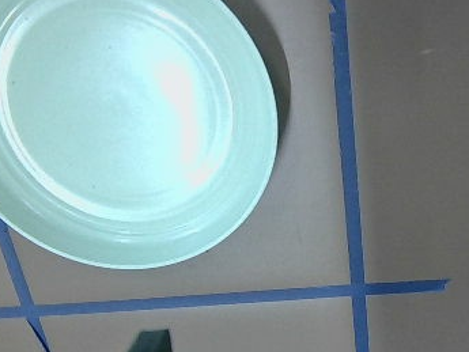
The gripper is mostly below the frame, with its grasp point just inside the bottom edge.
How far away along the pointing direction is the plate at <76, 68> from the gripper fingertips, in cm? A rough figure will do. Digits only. 23
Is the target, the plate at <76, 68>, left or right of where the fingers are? left
